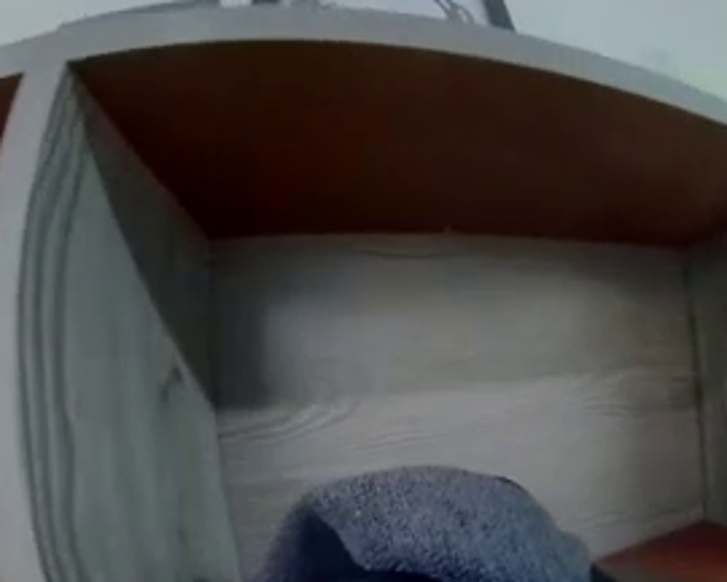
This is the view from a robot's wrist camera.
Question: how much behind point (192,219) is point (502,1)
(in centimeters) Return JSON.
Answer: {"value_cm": 5.6}

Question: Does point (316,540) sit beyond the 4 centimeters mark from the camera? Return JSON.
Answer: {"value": true}

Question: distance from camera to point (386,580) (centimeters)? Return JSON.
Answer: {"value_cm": 8.0}

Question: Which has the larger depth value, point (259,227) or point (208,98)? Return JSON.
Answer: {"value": "point (259,227)"}

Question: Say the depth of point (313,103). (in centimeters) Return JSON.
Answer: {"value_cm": 11.7}

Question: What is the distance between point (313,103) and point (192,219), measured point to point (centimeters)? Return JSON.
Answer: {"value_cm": 10.0}

